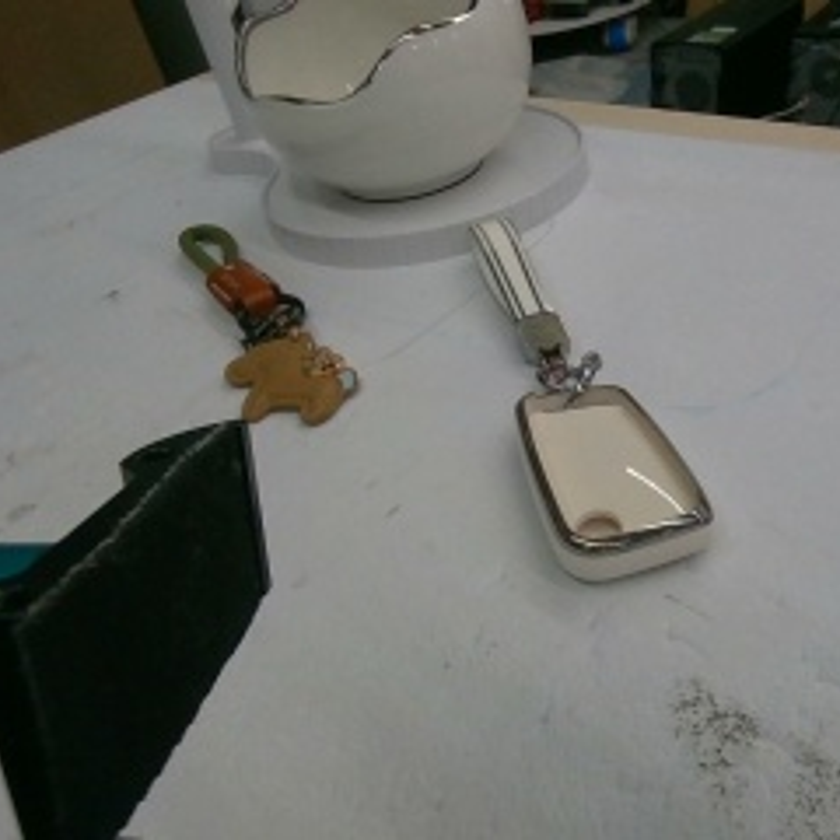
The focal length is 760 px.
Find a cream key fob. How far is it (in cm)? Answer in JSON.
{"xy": [624, 509], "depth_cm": 19.1}
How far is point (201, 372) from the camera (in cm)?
29.4
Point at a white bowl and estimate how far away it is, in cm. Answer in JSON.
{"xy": [383, 78], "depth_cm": 29.8}
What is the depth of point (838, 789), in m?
0.148
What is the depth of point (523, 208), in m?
0.342
